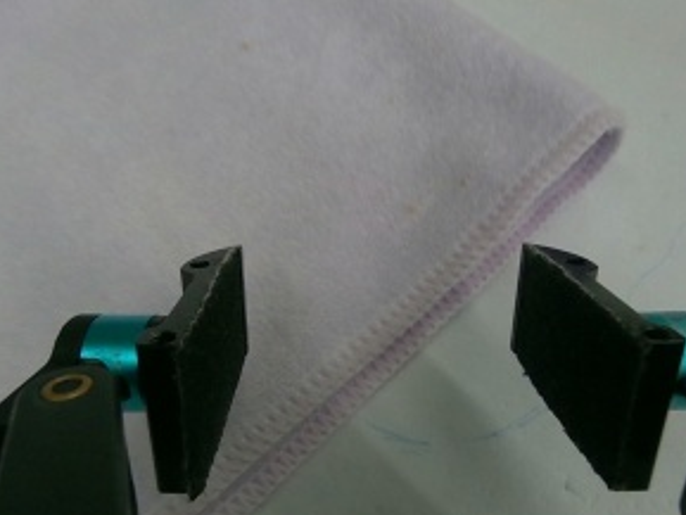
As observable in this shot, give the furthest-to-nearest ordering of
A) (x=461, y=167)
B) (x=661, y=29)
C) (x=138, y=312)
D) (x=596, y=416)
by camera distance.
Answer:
(x=661, y=29)
(x=461, y=167)
(x=138, y=312)
(x=596, y=416)

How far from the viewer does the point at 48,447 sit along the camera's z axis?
5.4 centimetres

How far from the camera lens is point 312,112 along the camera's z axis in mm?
146

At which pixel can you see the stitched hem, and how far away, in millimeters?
[418, 321], 120 millimeters

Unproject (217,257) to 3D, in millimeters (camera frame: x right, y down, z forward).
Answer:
(-23, 0, 93)

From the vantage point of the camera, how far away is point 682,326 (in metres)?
0.08

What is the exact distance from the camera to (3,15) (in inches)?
6.40

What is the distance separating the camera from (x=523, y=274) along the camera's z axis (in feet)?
0.31

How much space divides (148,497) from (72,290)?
0.188 feet

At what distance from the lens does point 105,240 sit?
12.8 centimetres

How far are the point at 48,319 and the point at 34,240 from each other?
0.02 meters

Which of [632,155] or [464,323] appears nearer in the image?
[464,323]

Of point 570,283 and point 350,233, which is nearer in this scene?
point 570,283

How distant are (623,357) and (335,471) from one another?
0.06 metres

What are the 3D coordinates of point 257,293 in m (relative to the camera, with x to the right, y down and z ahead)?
(-0.020, 0.009, 0.123)

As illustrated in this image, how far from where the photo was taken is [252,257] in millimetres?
127

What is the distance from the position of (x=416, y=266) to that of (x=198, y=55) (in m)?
0.09

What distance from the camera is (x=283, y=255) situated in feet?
0.42
